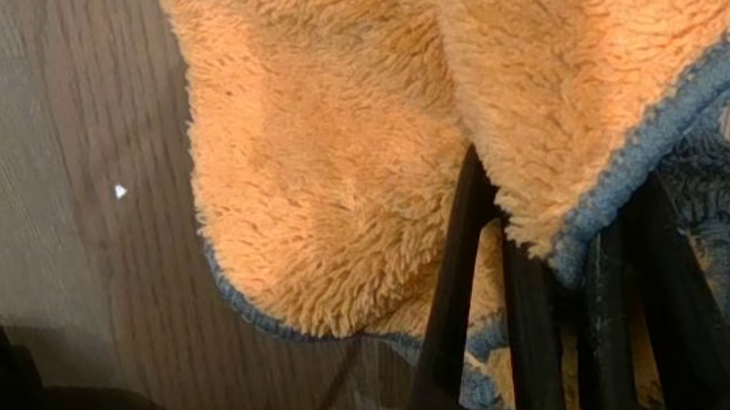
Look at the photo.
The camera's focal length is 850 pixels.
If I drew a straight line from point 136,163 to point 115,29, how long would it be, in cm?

~7.6 cm

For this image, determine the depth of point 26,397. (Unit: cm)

~54.9 cm

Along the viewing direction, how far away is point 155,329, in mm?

~538 mm

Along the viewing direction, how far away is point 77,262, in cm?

~52.4 cm

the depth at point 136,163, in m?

~0.490 m

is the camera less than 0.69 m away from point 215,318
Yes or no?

Yes

